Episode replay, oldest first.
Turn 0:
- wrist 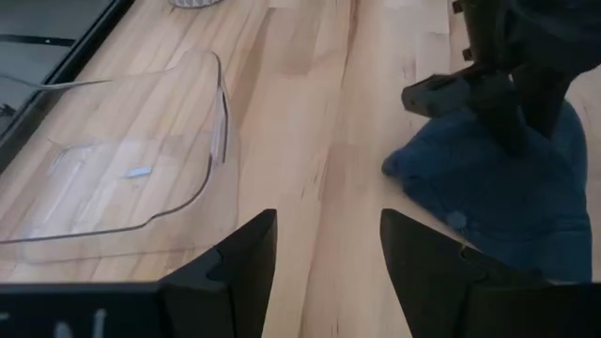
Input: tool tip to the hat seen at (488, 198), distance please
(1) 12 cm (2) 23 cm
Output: (2)
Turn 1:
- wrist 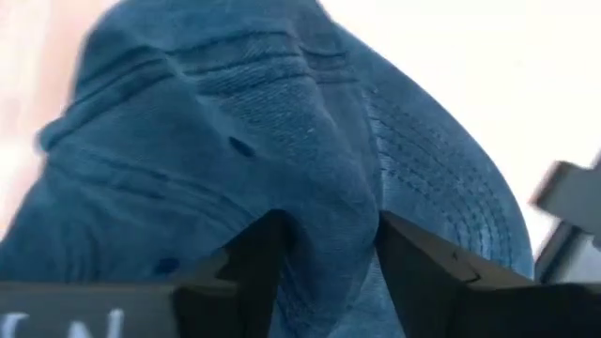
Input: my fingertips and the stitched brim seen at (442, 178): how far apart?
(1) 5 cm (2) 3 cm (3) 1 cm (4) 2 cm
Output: (1)
